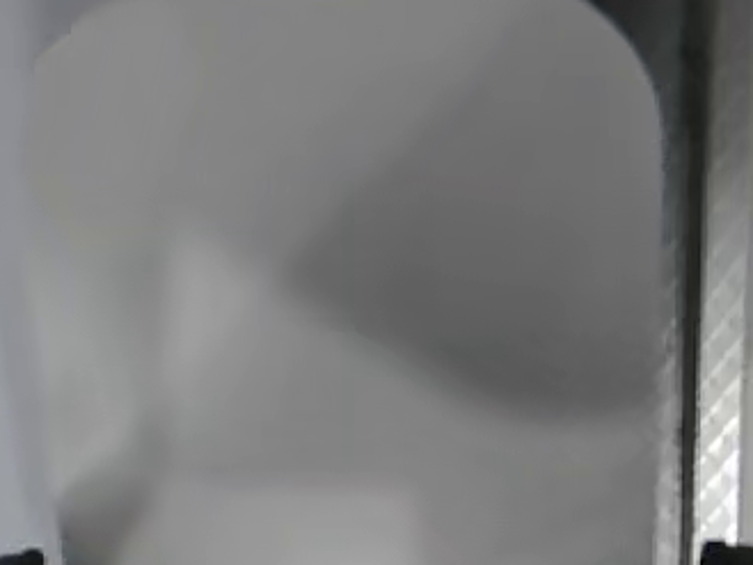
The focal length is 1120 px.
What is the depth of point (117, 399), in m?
0.111
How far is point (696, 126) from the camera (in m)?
0.124
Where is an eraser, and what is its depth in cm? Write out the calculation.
Position in the image: (353, 337)
Endpoints: (53, 476), (655, 476)
Span in the image = 655 − 53 = 602 px
Actual span ≈ 6.0 cm
Distance = focal length × actual span / span in the image = 1120 × 6.0 / 602 = 11.2 cm
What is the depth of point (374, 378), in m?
0.107
